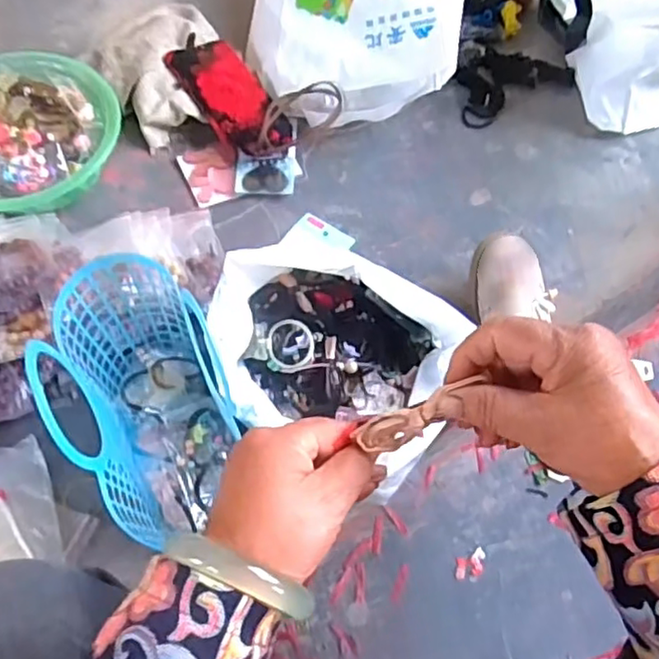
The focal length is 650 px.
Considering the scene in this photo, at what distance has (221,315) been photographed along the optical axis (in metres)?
0.674

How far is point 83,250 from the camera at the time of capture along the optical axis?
0.769 m

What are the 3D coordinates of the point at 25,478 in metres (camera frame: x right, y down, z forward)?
(-0.312, 0.159, 0.723)

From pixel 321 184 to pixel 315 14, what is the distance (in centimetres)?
22.5

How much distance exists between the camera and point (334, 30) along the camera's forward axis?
904 mm

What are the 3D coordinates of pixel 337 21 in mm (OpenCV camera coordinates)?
(18, -401, 903)

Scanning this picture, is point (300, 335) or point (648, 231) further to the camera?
point (648, 231)

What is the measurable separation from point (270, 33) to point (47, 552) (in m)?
0.713

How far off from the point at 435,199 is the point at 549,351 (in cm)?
61.8

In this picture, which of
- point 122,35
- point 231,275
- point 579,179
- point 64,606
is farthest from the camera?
point 122,35

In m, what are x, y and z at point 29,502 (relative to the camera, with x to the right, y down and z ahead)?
(-0.305, 0.183, 0.714)

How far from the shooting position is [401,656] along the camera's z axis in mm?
777

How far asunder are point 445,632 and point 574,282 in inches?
18.83

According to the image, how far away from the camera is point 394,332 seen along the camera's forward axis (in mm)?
712

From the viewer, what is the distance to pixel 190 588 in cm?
27.6

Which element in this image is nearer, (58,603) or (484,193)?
(58,603)

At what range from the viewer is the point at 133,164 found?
922mm

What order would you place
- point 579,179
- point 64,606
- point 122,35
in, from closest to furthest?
point 64,606 < point 579,179 < point 122,35

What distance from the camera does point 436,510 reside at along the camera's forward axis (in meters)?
0.859

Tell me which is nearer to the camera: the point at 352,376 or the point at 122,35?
the point at 352,376

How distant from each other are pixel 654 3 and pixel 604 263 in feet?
1.005

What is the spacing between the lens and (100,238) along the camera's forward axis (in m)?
0.795

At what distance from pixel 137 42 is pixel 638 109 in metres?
0.689
